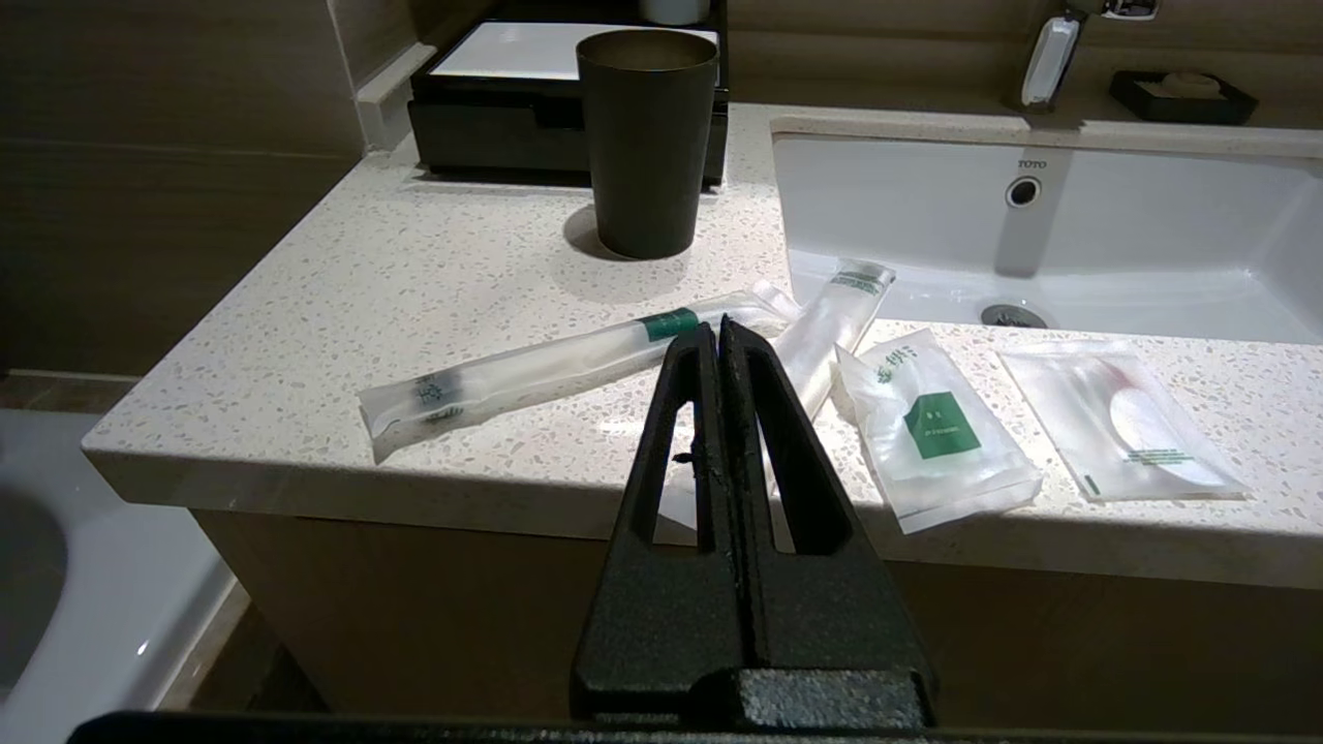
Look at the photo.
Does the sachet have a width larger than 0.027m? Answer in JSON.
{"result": true}
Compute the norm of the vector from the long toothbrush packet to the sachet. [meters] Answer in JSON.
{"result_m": 0.169}
